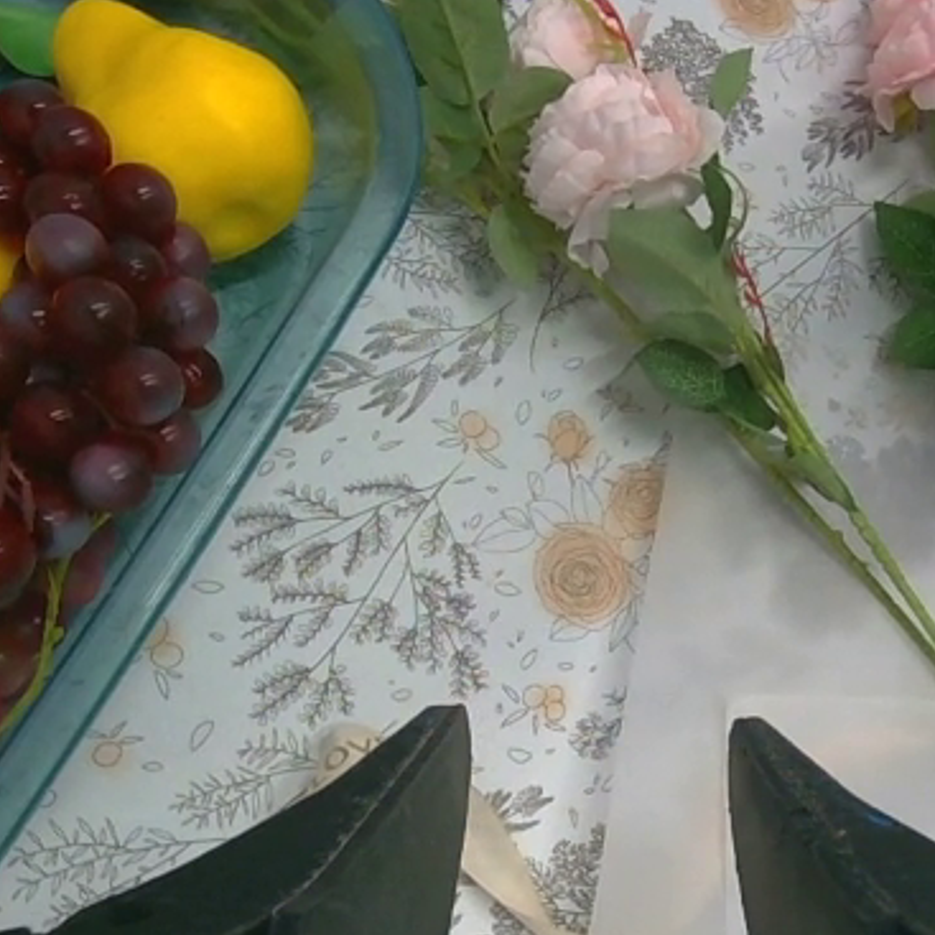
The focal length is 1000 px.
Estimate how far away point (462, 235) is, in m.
0.39
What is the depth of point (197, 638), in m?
0.34
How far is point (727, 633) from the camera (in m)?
0.41
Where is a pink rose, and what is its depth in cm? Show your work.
Pixel: (620, 143)
Opposite edges: (541, 212), (689, 99)
Size in pixels = √((689 − 541)² + (212 − 99)²) = 186 px
Physical size ≈ 6.3 cm
Distance = focal length × physical size ÷ size in pixels = 1000 × 6.3 ÷ 186 = 33.9 cm
